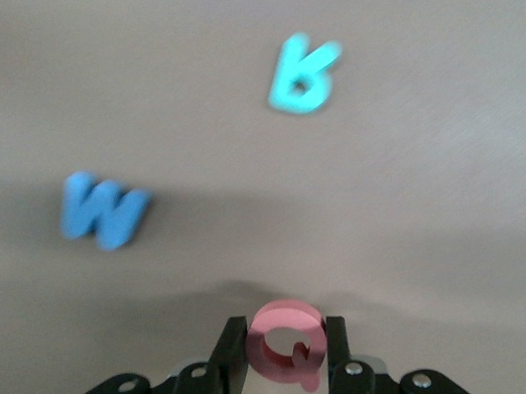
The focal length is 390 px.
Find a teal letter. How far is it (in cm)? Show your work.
Pixel: (301, 87)
Endpoints: (276, 67), (331, 82)
Size in pixels = √((331 - 276)² + (82 - 67)²) = 57 px
True size ≈ 2.8 cm
Depth = focal length · true size / size in pixels = 390 · 2.8 / 57 = 19.2 cm
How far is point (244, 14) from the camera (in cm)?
19.8
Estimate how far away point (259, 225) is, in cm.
20.3
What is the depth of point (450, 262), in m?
0.20
